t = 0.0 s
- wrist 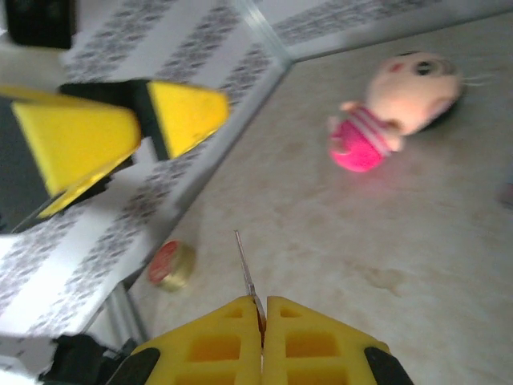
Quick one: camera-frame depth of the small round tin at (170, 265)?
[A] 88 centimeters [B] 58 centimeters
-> B
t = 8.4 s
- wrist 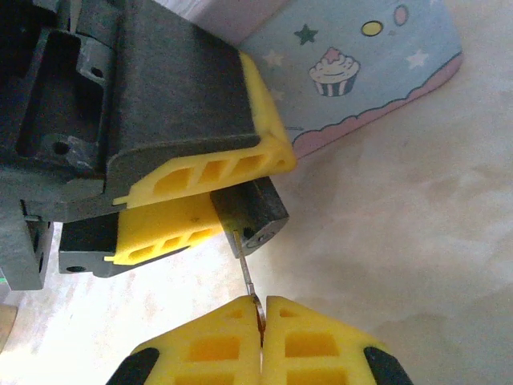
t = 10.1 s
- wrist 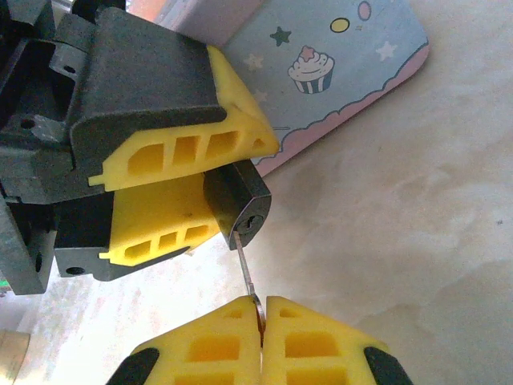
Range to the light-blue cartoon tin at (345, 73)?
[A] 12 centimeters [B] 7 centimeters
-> A
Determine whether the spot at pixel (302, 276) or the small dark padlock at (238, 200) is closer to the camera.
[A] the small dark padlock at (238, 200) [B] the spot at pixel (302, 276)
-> A
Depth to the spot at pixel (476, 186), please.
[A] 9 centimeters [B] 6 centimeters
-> A
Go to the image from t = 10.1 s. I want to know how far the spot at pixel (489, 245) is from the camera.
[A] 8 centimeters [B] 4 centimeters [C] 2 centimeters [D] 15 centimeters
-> A
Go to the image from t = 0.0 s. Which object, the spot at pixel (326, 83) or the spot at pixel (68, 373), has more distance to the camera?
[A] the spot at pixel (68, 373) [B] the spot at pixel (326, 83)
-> B
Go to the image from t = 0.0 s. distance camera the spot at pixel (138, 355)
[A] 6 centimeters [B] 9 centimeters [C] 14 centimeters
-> A
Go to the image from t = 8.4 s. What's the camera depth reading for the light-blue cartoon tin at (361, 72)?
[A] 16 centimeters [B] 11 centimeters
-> B
